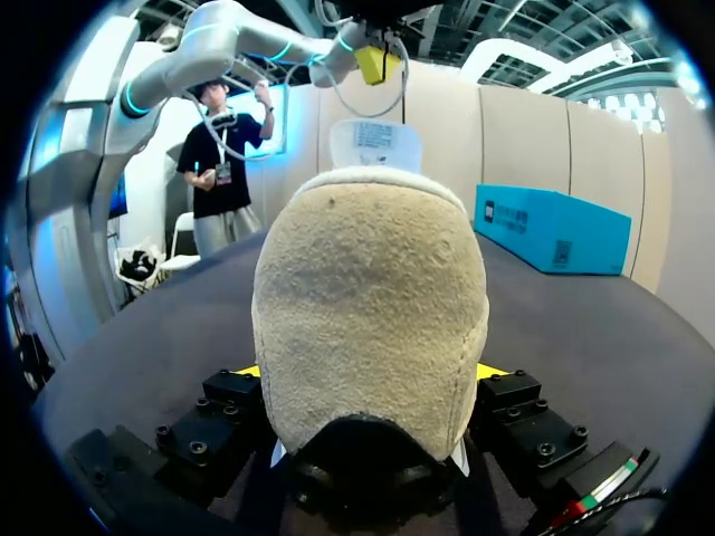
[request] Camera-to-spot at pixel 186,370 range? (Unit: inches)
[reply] The spot at pixel 186,370 sits about 5.1 inches away.
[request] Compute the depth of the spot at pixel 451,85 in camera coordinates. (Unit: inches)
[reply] Roughly 51.9 inches from the viewpoint.
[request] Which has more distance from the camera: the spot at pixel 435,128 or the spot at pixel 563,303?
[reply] The farther one is the spot at pixel 435,128.
